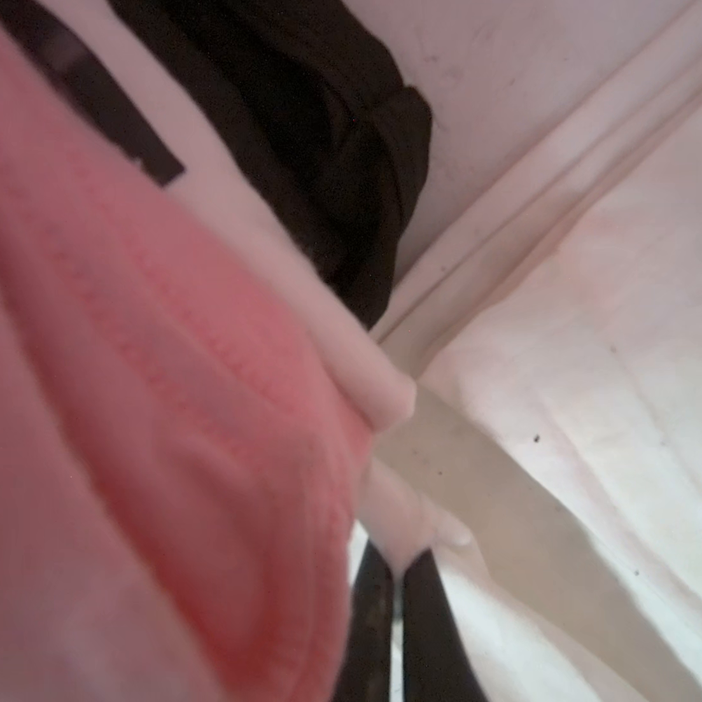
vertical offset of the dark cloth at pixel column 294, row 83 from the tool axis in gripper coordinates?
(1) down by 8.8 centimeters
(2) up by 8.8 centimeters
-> (2) up by 8.8 centimeters
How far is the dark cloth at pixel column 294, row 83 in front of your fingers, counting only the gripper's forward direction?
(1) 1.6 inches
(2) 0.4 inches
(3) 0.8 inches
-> (1) 1.6 inches
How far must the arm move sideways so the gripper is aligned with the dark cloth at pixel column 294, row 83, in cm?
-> Left by 2.0 centimeters
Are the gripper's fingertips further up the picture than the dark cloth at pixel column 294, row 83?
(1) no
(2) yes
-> (1) no
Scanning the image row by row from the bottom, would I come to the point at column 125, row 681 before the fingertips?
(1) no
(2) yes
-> (2) yes
